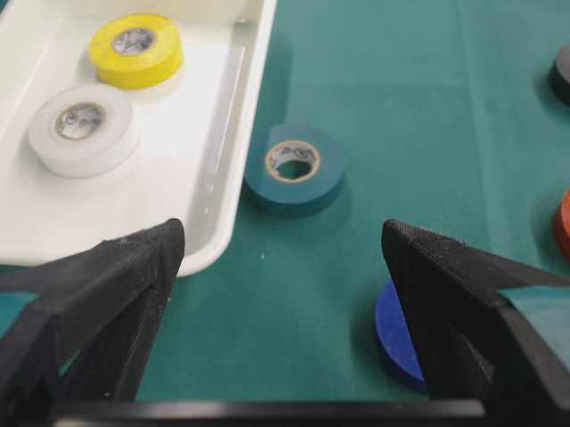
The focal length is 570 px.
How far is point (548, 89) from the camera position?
17.05 inches

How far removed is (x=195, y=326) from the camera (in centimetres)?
33.8

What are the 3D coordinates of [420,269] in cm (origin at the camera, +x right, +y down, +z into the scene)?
(3.4, 1.4, 13.4)

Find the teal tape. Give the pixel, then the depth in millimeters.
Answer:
(296, 167), 400 millimeters

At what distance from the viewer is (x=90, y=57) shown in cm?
44.8

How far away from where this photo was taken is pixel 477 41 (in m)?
0.467

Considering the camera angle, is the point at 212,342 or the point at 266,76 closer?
the point at 212,342

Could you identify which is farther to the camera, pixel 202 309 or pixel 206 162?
pixel 206 162

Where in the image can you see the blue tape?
(397, 334)

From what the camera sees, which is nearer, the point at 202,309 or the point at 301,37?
the point at 202,309

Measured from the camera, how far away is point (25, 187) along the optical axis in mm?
401

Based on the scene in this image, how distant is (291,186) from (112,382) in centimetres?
25.6

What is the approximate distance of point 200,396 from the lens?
315 millimetres

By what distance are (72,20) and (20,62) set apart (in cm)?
7.2

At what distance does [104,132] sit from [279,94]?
0.445 feet

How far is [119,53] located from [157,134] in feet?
0.260

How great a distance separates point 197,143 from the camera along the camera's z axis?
1.367ft

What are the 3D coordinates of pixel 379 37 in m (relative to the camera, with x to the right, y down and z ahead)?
(0.086, -0.145, 0.476)

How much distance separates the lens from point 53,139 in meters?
0.399
